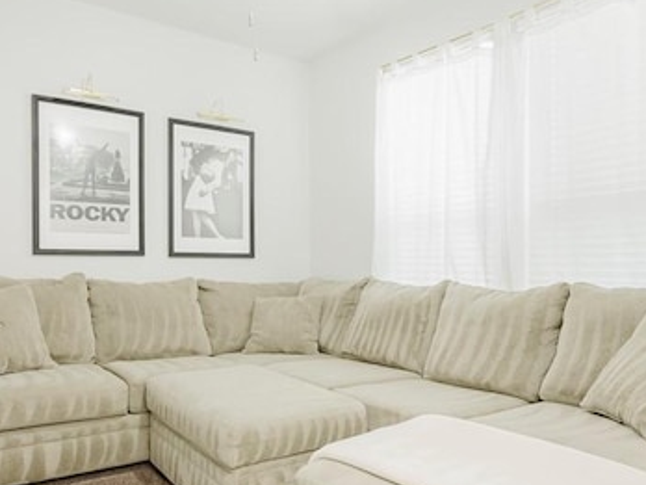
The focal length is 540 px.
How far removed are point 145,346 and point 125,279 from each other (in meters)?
0.65

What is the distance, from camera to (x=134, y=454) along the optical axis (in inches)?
104

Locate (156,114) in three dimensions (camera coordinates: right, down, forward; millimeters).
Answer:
(-1140, -872, 3840)

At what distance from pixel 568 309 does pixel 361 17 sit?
2.49 meters

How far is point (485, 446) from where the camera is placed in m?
1.38

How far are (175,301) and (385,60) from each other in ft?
7.03

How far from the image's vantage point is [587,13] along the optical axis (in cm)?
257

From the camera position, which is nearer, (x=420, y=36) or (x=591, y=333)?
(x=591, y=333)

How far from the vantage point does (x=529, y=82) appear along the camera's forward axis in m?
2.81

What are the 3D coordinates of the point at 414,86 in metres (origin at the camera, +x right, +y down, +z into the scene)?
(0.59, -0.99, 3.52)

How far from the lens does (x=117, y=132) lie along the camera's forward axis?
365cm

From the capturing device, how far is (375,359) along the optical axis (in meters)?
3.00

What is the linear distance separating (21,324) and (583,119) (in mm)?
2909

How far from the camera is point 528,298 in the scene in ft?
7.87

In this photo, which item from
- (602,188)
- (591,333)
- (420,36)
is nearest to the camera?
(591,333)

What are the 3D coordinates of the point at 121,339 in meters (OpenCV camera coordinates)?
(-1.17, 0.57, 3.14)

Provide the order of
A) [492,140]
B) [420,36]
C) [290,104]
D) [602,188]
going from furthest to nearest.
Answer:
[290,104] → [420,36] → [492,140] → [602,188]

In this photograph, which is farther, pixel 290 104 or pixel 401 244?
pixel 290 104

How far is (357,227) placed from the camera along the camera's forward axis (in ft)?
13.3

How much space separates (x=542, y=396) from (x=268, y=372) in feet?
4.17

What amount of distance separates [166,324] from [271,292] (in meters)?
0.83

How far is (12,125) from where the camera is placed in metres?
3.33

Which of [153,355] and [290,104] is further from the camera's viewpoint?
[290,104]
